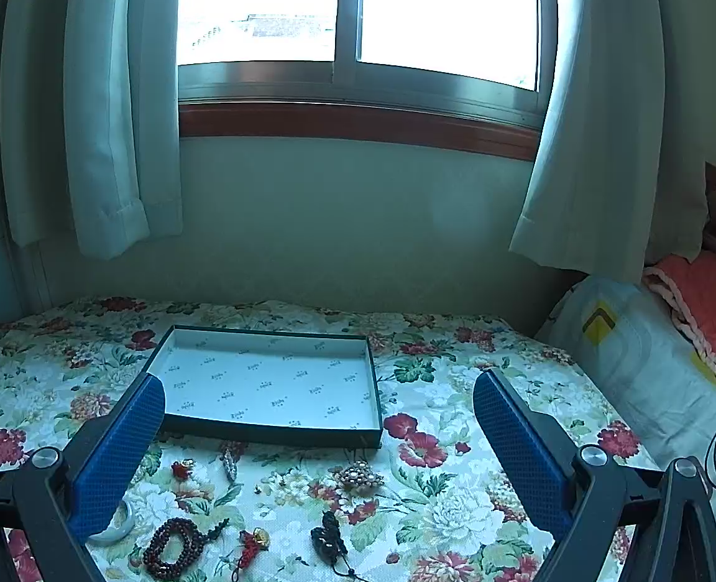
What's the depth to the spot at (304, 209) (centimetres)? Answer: 77.3 centimetres.
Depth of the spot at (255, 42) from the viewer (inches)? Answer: 28.9 inches.
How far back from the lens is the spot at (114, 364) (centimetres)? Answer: 51.9 centimetres.
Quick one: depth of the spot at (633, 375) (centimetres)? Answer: 57.1 centimetres.
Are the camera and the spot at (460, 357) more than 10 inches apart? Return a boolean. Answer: True
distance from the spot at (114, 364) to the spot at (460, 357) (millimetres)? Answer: 585 millimetres.
